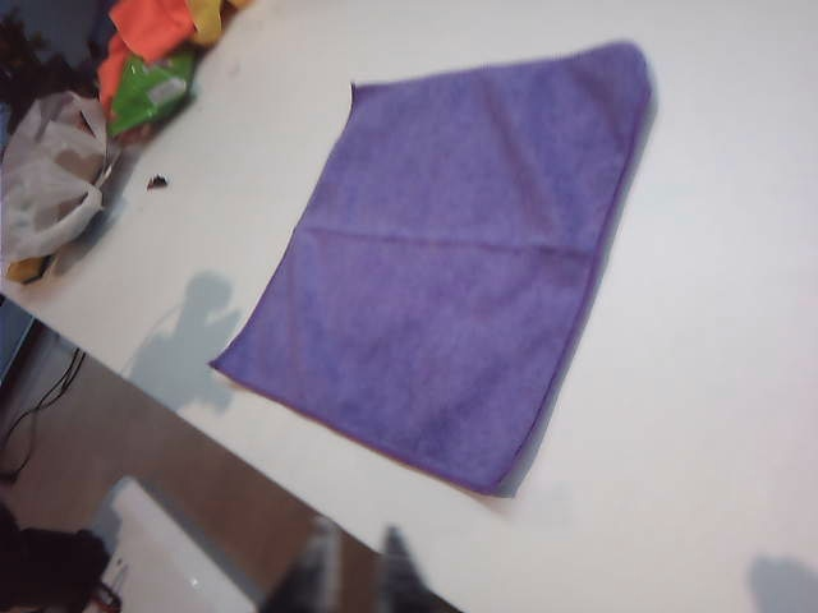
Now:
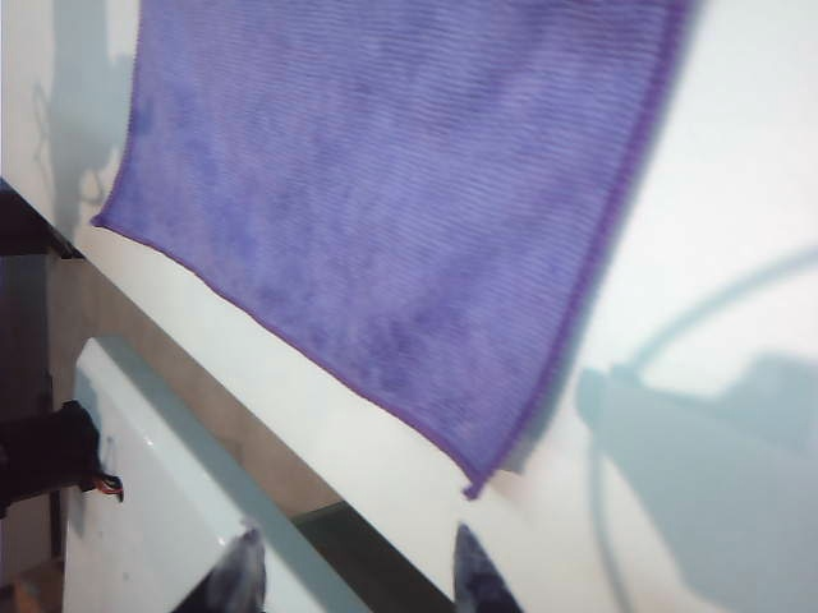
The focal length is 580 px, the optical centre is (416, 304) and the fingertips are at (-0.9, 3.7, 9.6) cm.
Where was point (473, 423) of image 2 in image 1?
[486, 465]
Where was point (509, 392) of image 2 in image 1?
[511, 443]
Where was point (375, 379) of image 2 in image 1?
[422, 449]
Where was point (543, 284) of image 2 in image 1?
[533, 381]
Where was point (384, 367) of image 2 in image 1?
[429, 440]
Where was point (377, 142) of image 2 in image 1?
[443, 319]
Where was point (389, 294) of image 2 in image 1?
[440, 395]
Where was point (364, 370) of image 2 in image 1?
[416, 444]
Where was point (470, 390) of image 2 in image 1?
[486, 447]
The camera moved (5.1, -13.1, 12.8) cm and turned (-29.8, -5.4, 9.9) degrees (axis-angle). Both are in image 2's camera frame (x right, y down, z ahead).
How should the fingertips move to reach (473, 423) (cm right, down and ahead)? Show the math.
Match in image 1: (486, 465)
Lens distortion: small
With the camera's turn undone = (486, 465) rotated by (29.8, 5.4, -9.9) degrees = (544, 138)
Disparity in y = 138 - 423 = -285 px
Pixels from centre = 138 - 304 = -166 px
Depth = (focal length * move down - pixels from centre * move ahead) / disparity = (580 * (-13.1) - (-166) * 12.8) / (-285) = (-7598 - (-2124.8)) / (-285) = -5473.2 / (-285) = 19.2 cm
Right of the camera = (x - centre x) * depth / focal length = (473 - 416) * 19.2 / 580 = 1.9 cm
Down from the camera = (y - centre y) * depth / focal length = (423 - 304) * 19.2 / 580 = 3.9 cm
Offset = (right, down, depth) - fingertips = (1.9, 3.9, 19.2) - (-0.9, 3.7, 9.6) = (2.8, 0.2, 9.6) cm
Is that point where the fingertips would close? no
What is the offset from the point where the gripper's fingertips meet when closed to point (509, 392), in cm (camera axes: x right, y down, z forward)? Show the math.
Match in image 1: (511, 443)
Lens distortion: small
With the camera's turn undone = (511, 443) rotated by (29.8, 5.4, -9.9) degrees = (568, 110)
Disparity in y = 110 - 392 = -282 px
Pixels from centre = 110 - 304 = -194 px
Depth = (focal length * move down - pixels from centre * move ahead) / disparity = (580 * (-13.1) - (-194) * 12.8) / (-282) = (-7598 - (-2483.2)) / (-282) = -5114.8 / (-282) = 18.1 cm
Right of the camera = (x - centre x) * depth / focal length = (509 - 416) * 18.1 / 580 = 2.9 cm
Down from the camera = (y - centre y) * depth / focal length = (392 - 304) * 18.1 / 580 = 2.7 cm
Offset = (right, down, depth) - fingertips = (2.9, 2.7, 18.1) - (-0.9, 3.7, 9.6) = (3.8, -1.0, 8.5) cm
Is that point where the fingertips would close? no
